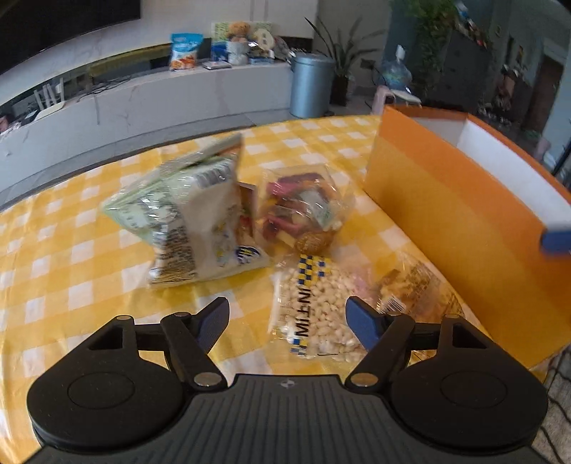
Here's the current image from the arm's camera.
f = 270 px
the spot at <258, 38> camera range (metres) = 1.28
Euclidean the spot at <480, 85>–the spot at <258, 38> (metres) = 2.65
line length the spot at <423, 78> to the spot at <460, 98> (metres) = 0.64
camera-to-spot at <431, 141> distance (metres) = 0.20
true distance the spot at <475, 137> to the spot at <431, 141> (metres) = 0.20
